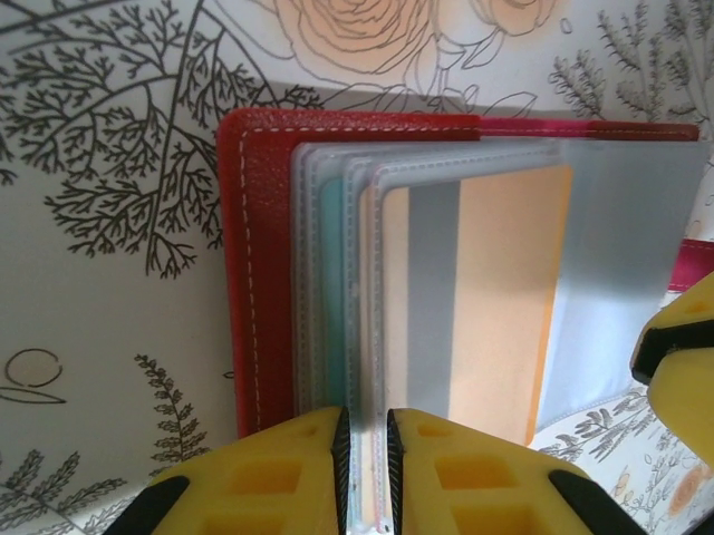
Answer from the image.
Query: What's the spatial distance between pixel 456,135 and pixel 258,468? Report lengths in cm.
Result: 7.7 cm
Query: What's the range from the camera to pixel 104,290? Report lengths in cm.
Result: 7.3 cm
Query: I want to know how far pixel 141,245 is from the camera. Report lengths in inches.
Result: 2.9 in
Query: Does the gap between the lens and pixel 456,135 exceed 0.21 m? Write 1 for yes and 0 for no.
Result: 0
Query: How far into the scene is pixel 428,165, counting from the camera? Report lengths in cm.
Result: 8.8 cm
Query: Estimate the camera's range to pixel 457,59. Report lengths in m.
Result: 0.095 m
